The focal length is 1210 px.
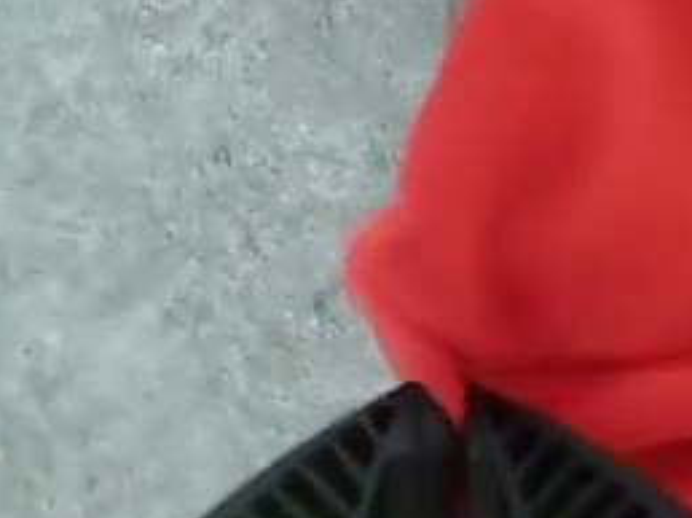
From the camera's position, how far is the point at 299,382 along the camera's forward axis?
9.46 inches

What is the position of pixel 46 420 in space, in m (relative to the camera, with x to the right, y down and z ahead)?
(-0.060, 0.032, 0.259)

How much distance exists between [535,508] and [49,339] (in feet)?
0.540

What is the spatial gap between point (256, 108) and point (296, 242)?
0.027 m

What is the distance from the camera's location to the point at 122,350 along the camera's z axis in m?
0.251

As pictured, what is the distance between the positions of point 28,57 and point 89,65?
13 mm

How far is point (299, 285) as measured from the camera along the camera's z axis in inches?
9.33

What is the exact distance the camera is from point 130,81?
242mm

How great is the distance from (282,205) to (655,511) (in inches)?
5.52

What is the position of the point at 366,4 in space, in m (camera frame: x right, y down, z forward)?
(0.004, -0.047, 0.224)

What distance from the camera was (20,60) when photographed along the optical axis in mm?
248

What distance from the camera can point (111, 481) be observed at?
256 millimetres

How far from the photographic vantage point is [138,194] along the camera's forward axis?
0.245m

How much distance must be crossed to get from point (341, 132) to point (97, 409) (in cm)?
7.6

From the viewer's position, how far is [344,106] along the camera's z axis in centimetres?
22.9

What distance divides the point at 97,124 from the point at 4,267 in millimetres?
36

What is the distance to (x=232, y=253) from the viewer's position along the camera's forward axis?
240 millimetres

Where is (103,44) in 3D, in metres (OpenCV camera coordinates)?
(-0.046, -0.042, 0.242)
